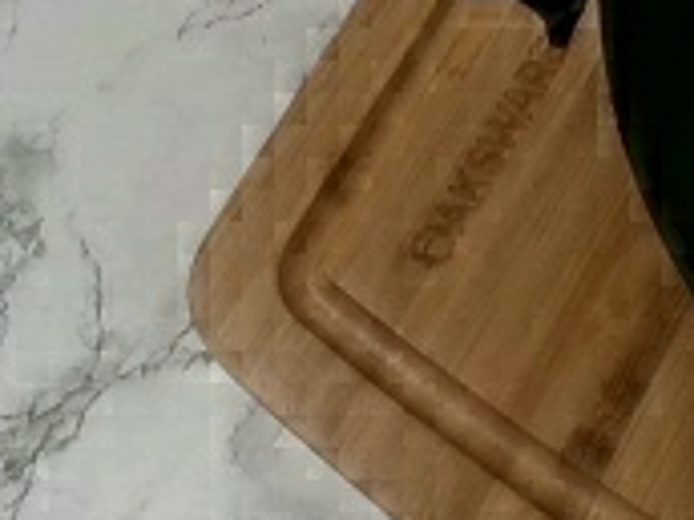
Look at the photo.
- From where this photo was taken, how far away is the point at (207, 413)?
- Looks like 244 mm.
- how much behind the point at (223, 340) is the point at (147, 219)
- Just about 38 mm.
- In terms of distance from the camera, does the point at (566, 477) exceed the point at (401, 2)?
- No
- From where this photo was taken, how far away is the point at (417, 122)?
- Depth: 230 mm.
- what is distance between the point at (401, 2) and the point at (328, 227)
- Just about 48 mm.
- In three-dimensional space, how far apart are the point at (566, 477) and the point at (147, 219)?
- Best guess: 109 mm.
